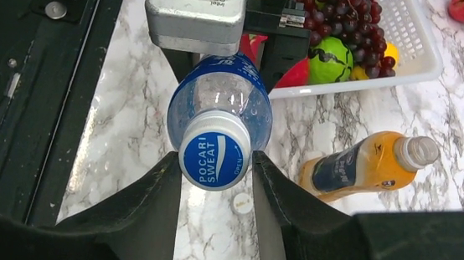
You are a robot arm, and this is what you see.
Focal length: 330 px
> In a depth image where larger numbers mean farther from the camera, which would have the larger value, the white cap located at (244, 203) or the blue bottle cap located at (214, 158)? Answer in JSON.
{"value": "the white cap"}
> To crop the blue bottle cap located at (214, 158) out of the photo while keeping the white cap located at (244, 203), which edge should you trim from: bottom or top? Answer in JSON.
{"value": "top"}
> In top-left-origin pixel coordinates, is the y of the blue bottle cap located at (214, 158) minus the y of the white cap located at (244, 203) positive or negative? Answer in JSON.
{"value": "negative"}
> If someone said the blue bottle cap located at (214, 158) is farther from the camera than the white cap located at (244, 203), would they be wrong or right? Answer in JSON.
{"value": "wrong"}
